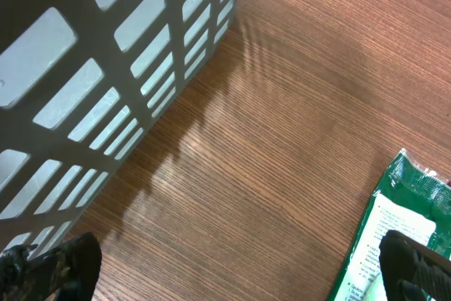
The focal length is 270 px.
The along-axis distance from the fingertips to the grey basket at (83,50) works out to 0.020 metres.
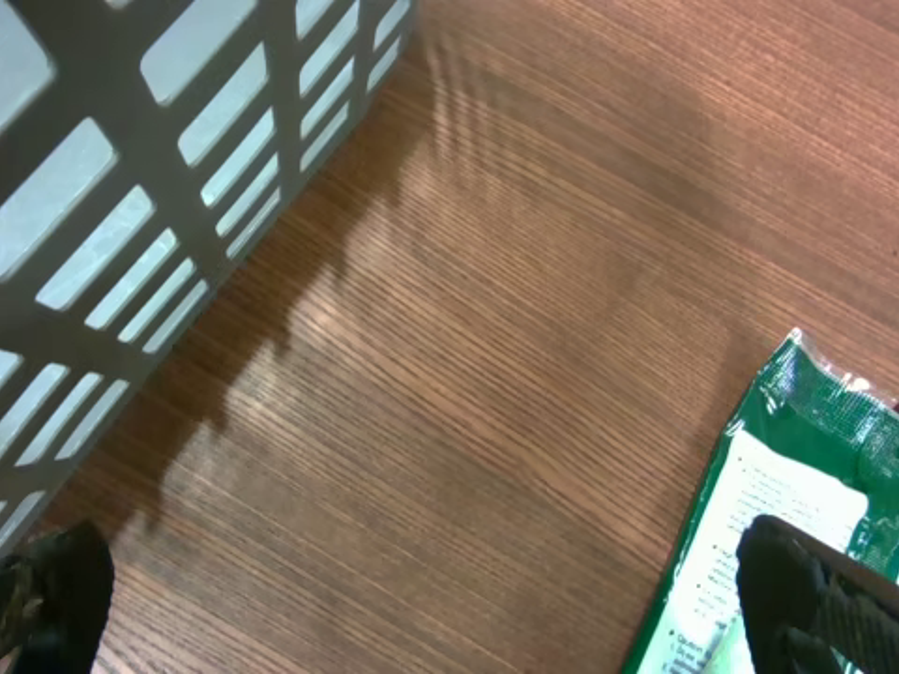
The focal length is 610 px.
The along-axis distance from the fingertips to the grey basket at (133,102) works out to 0.027 metres.
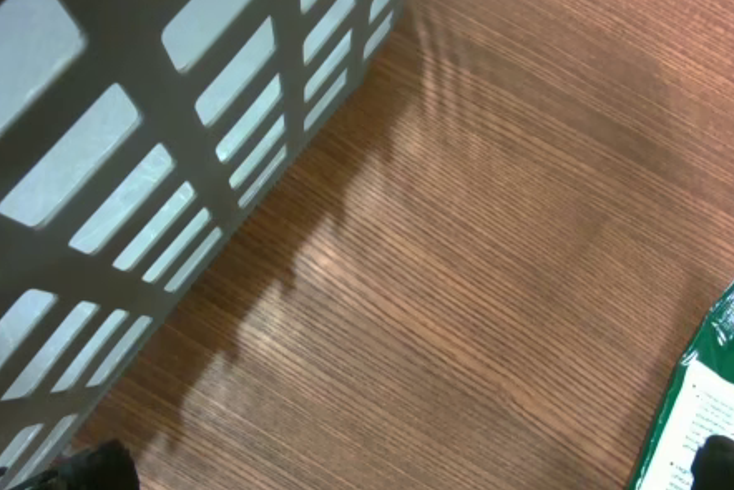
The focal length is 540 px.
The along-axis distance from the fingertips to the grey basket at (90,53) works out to 0.011 metres.
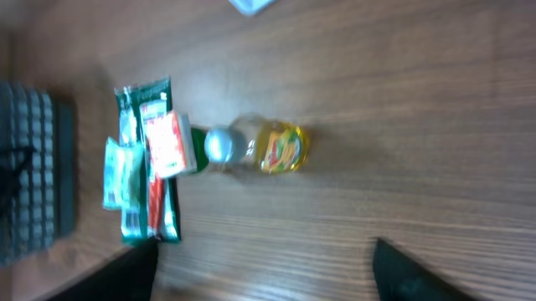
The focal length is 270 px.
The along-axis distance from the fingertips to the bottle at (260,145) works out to 0.164 metres.
